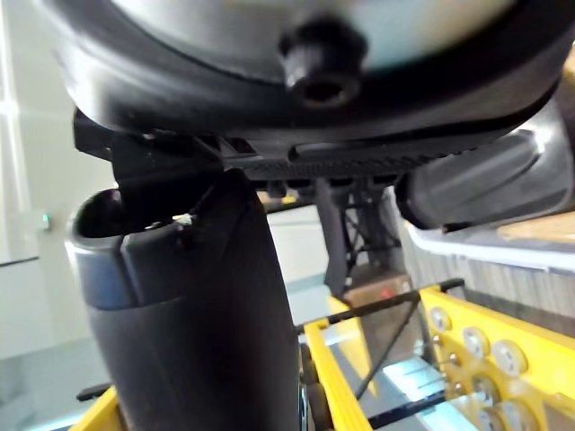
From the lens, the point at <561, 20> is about 43 millimetres away.
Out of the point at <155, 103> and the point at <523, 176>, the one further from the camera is the point at <523, 176>.
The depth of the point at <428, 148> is 69 millimetres.
